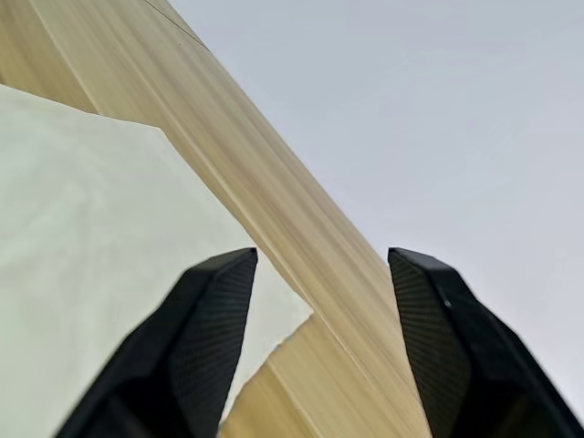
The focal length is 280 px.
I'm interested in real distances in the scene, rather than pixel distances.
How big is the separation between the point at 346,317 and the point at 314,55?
0.524 meters

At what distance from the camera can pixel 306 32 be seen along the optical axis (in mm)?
568

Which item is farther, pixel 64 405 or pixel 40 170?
pixel 40 170

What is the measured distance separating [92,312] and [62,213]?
74 millimetres

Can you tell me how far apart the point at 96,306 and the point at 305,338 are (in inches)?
7.20

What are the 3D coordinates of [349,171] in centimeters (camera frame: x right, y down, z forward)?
(11.2, -13.7, 59.8)

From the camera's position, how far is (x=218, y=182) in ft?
1.128

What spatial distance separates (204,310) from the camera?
6.4 cm

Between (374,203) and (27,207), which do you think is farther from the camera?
(374,203)

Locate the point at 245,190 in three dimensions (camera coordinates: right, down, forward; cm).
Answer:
(-7.0, -6.0, 37.7)

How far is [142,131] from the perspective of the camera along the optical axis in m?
0.298

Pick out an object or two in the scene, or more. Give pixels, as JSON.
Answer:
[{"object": "T-shirt", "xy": [91, 228]}]

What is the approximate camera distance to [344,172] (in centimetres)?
60.2

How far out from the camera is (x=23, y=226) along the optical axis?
0.163 m

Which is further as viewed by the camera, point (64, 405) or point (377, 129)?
point (377, 129)

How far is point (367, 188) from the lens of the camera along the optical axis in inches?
23.32

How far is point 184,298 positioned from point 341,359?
0.895ft

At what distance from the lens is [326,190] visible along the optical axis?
62.6cm
